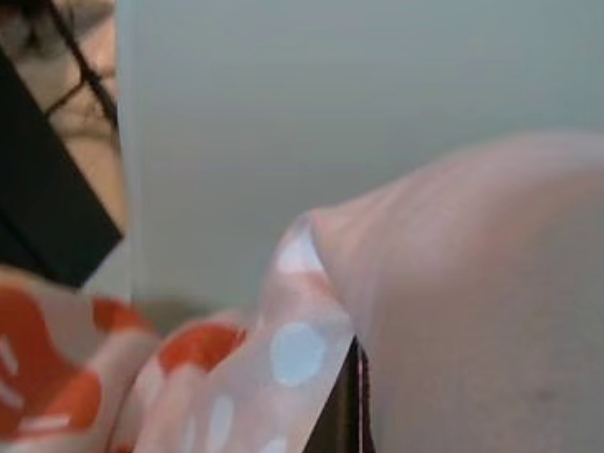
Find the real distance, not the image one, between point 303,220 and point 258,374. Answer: The distance is about 0.034 m.
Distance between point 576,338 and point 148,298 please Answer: About 0.389 m.
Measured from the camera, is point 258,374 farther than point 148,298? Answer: No
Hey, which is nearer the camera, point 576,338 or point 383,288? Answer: The nearer one is point 576,338.
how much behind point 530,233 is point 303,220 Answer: Roughly 0.068 m.
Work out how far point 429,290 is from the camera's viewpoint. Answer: 0.073 m or so.
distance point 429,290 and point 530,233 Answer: It's about 0.012 m.
